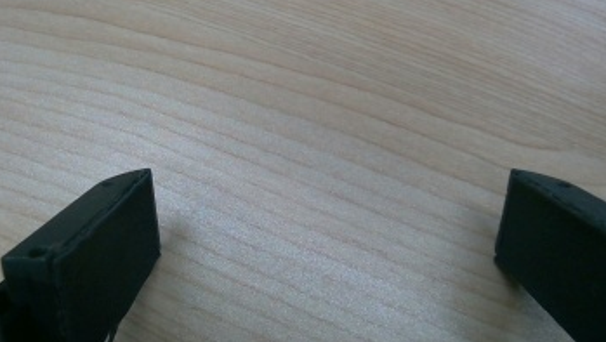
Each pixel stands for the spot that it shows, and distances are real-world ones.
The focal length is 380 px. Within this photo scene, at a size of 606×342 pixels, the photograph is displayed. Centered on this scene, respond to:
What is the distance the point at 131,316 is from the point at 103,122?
60 mm

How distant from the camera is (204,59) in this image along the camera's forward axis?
127mm

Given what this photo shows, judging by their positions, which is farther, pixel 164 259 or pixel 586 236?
pixel 164 259

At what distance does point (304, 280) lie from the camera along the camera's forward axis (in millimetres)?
96

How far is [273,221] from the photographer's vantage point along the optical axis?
4.05 inches

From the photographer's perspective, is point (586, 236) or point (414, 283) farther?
point (414, 283)

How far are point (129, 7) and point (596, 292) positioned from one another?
157 millimetres

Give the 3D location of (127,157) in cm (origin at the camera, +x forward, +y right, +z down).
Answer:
(11.0, -5.2, -0.4)

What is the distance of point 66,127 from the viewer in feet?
0.376

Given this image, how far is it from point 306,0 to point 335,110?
5.1cm

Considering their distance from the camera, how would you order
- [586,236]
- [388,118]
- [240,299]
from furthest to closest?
[388,118] → [240,299] → [586,236]

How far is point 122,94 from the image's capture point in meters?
0.120

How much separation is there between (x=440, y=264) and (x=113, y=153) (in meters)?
0.097

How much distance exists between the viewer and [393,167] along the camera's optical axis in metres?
0.111

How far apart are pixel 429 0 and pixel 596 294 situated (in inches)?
4.55

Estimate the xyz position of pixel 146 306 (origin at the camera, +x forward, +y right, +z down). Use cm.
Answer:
(9.3, -3.9, 3.3)

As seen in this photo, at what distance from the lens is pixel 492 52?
13.1cm

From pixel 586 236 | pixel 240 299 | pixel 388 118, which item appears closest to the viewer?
pixel 586 236

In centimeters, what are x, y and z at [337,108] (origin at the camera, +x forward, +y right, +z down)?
(11.9, 1.1, -2.0)

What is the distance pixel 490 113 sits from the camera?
0.119 metres

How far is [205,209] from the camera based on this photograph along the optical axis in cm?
10.4

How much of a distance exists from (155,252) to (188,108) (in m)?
0.047

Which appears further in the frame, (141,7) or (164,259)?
(141,7)
